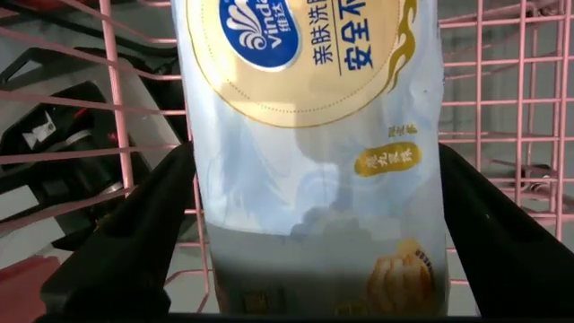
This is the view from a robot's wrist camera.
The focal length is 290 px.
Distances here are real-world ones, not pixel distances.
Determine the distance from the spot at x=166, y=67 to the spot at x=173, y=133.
Approx. 20.9cm
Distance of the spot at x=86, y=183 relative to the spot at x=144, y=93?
Approx. 28.5cm
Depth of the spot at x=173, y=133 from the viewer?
Approx. 60.4cm
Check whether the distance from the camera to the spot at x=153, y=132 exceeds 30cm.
Yes
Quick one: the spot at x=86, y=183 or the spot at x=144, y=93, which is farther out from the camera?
The spot at x=86, y=183
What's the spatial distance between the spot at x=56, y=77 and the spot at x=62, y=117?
Approx. 9.2cm
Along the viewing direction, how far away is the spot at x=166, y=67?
Approx. 71.1cm
